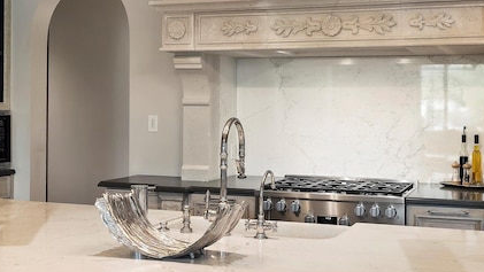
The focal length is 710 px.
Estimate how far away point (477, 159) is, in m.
4.062
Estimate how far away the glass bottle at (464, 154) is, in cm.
414.8
